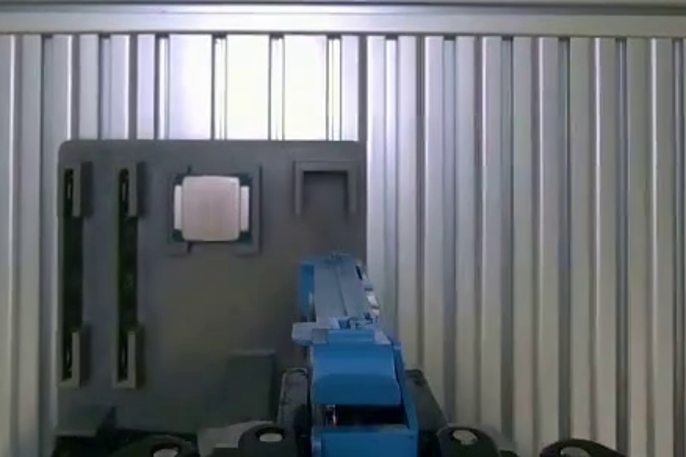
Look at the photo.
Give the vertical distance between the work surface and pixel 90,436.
Approx. 4.2 centimetres
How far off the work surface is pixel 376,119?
Approx. 0.0 centimetres
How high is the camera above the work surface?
Approx. 42.1 centimetres
